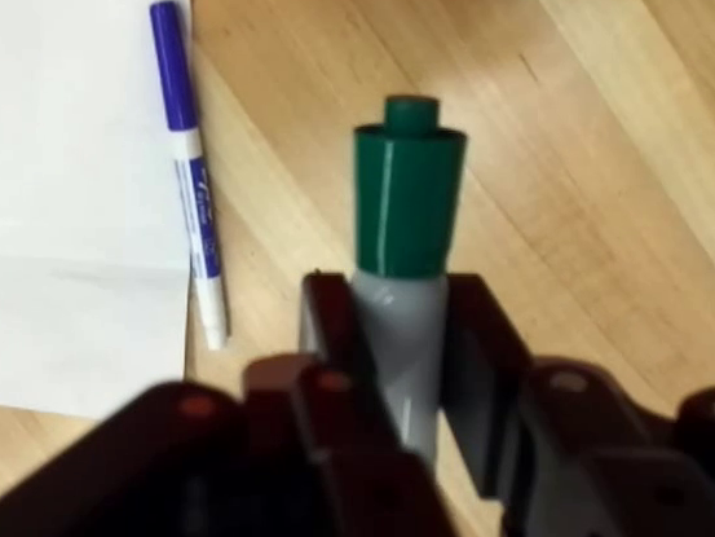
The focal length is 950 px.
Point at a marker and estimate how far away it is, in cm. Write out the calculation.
Location: (162, 14)
Edges: (163, 1), (220, 349)
Apparent size = sqrt((220 - 163)^2 + (349 - 1)^2) = 353 px
Real size: about 13.5 cm
Depth = focal length * real size / apparent size = 950 * 13.5 / 353 = 36.3 cm
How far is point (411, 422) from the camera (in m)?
0.156
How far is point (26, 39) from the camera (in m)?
0.359
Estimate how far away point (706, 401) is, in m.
0.121
